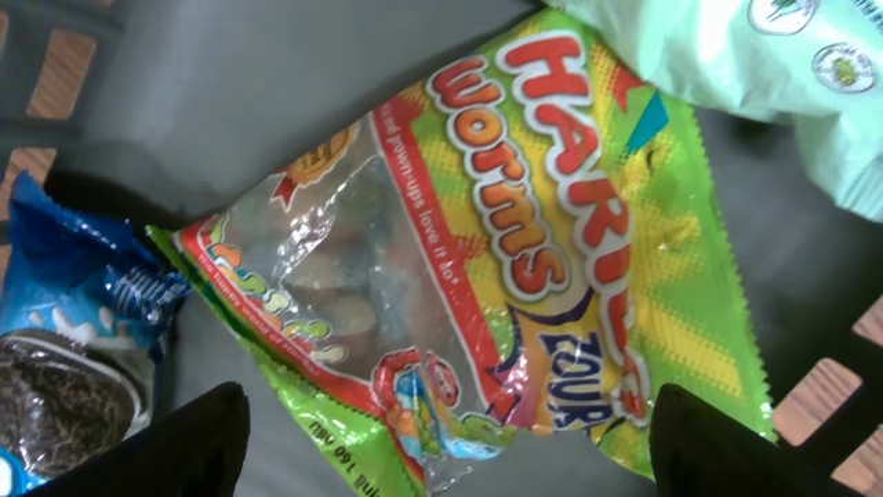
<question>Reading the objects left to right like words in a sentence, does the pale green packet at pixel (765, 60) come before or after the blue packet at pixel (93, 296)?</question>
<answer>after</answer>
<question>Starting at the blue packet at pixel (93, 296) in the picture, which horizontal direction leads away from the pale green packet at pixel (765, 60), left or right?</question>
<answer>left</answer>
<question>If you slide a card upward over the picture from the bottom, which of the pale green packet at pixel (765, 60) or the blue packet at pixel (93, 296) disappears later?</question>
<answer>the pale green packet</answer>
